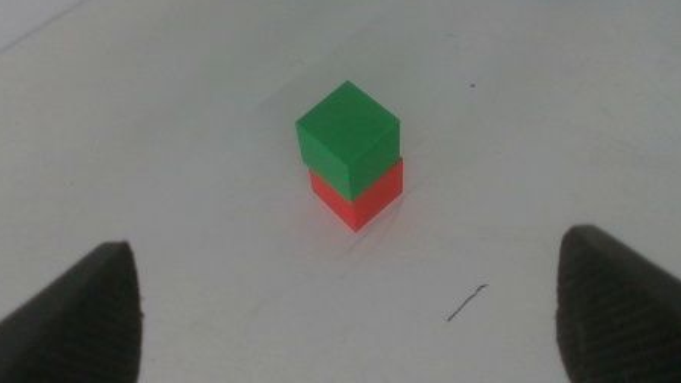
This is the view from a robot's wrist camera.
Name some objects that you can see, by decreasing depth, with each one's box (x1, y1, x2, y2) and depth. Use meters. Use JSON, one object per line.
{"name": "red cube", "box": [309, 158, 403, 231], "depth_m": 0.499}
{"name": "green cube", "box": [296, 82, 400, 201], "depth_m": 0.450}

